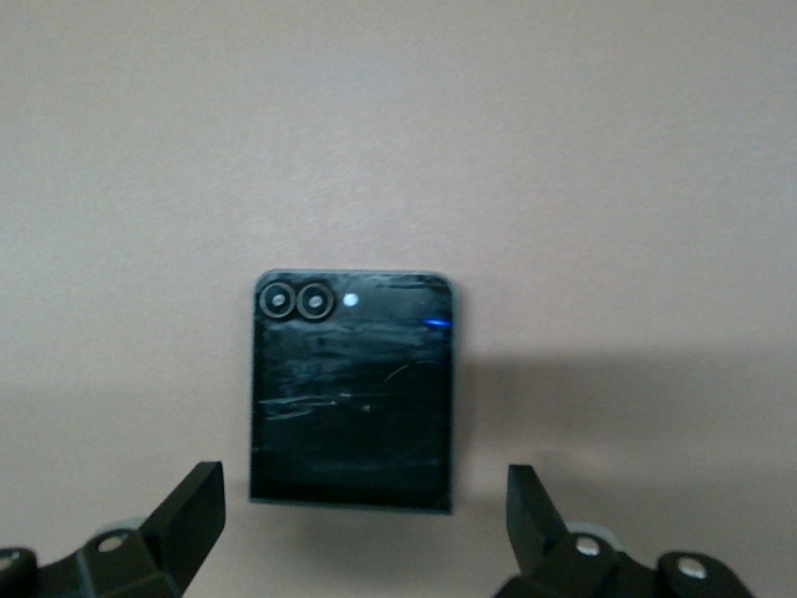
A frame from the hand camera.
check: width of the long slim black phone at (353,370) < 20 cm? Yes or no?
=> Yes.
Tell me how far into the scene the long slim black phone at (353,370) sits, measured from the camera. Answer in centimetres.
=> 16.4 cm.
